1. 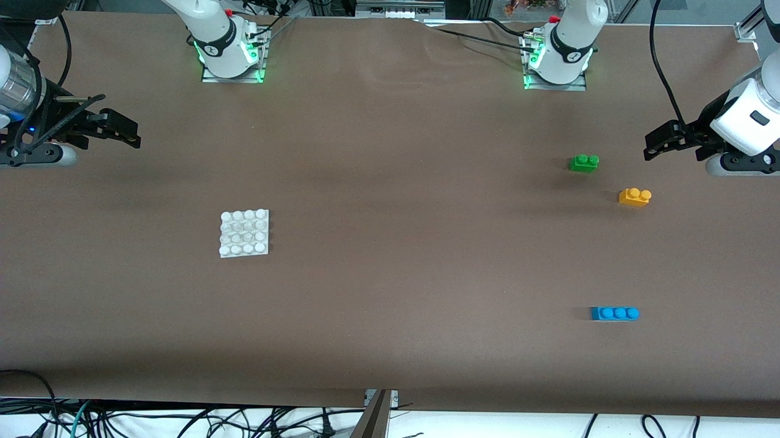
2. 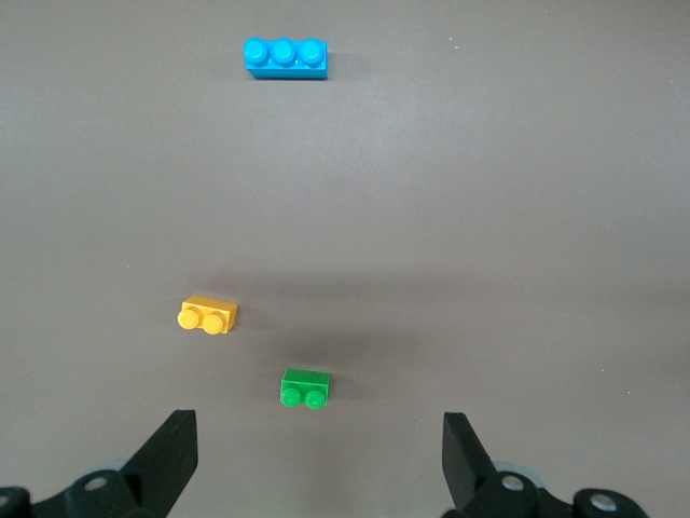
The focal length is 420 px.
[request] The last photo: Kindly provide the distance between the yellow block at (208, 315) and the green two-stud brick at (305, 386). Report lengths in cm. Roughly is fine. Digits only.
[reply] 16
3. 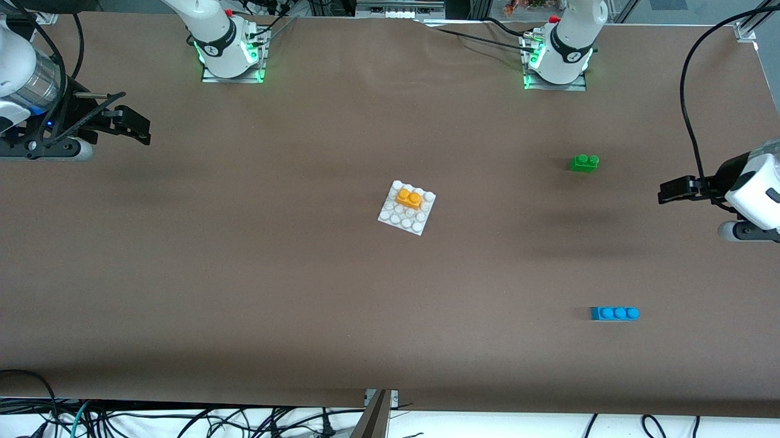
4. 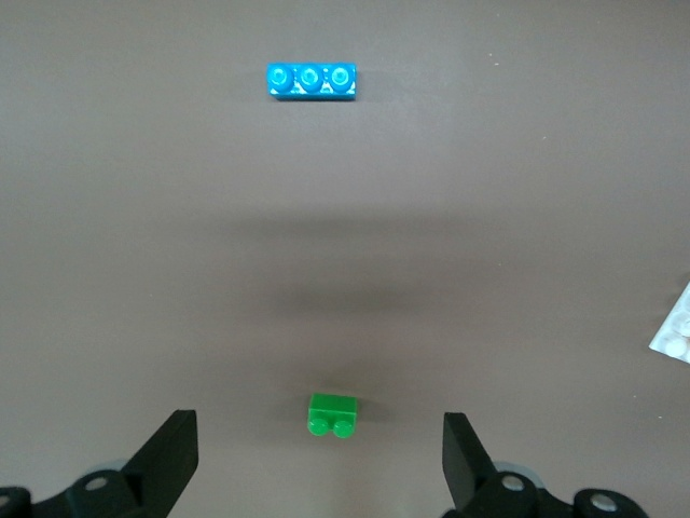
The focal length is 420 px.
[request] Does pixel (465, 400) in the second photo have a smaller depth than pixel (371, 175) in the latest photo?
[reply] no
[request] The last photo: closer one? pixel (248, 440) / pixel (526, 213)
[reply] pixel (526, 213)
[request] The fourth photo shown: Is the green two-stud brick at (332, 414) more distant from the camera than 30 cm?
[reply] yes
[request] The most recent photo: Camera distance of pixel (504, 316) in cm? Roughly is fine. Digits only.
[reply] 55
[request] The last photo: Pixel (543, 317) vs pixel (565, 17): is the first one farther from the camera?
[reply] yes
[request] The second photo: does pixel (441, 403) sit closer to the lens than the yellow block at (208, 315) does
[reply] no
